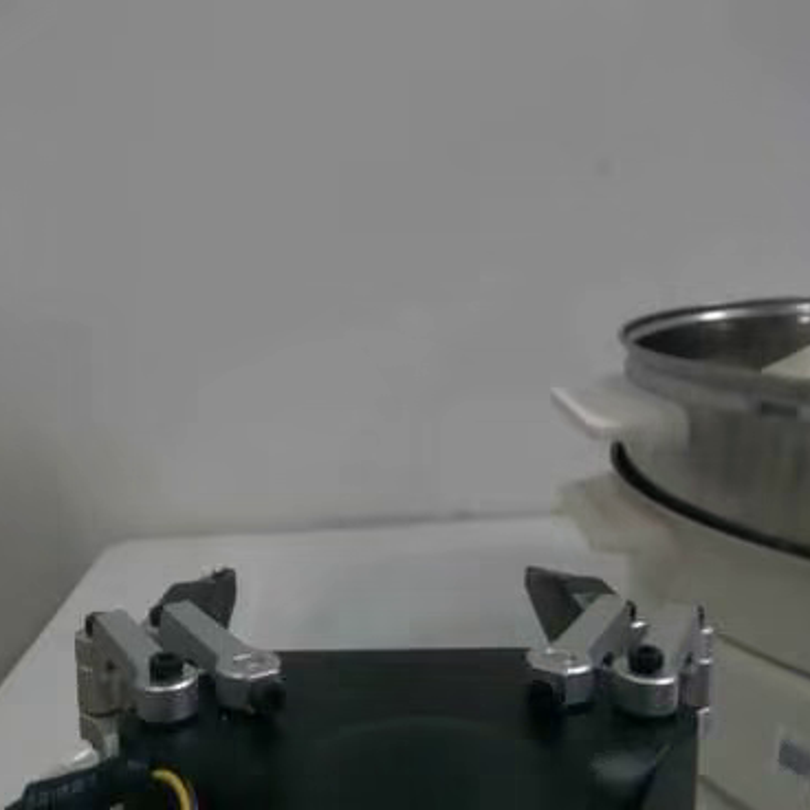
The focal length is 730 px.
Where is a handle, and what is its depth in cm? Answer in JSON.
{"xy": [615, 412], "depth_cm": 34.0}
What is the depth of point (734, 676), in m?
0.324
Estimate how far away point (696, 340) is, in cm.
46.1
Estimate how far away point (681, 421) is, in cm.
32.1
